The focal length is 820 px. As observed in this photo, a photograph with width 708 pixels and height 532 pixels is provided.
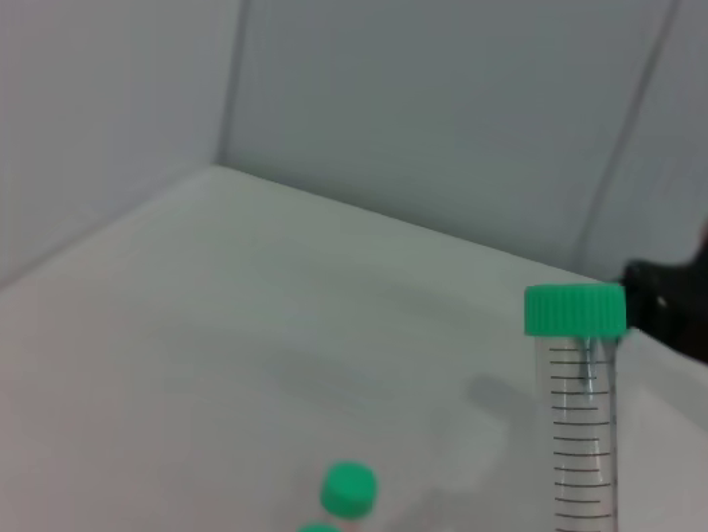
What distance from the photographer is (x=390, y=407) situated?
556mm

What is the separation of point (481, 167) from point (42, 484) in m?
0.525

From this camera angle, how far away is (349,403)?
55.1cm

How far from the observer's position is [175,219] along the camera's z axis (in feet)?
2.414

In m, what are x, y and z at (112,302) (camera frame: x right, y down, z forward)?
(-0.174, 0.027, 0.596)

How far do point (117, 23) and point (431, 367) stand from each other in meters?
0.339

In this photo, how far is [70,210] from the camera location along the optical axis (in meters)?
0.631

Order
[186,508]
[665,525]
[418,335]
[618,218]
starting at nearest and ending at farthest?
[186,508]
[665,525]
[418,335]
[618,218]

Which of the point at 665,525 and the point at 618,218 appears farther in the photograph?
the point at 618,218

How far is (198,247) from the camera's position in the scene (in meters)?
0.697

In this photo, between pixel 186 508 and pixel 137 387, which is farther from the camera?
pixel 137 387

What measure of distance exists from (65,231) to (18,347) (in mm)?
131

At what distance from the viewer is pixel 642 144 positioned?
770mm

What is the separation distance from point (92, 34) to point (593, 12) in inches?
16.92

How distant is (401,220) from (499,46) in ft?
0.652

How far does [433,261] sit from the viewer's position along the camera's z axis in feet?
2.550

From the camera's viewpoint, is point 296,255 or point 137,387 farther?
point 296,255

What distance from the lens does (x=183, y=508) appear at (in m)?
0.438

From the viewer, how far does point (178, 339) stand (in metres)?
0.573

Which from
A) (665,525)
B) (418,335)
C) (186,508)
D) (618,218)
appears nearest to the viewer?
(186,508)

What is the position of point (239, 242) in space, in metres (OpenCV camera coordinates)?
(-0.101, -0.021, 0.724)

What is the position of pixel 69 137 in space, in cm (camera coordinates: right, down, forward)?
(-20.2, -9.1, 59.1)

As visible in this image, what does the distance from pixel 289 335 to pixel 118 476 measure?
0.189m
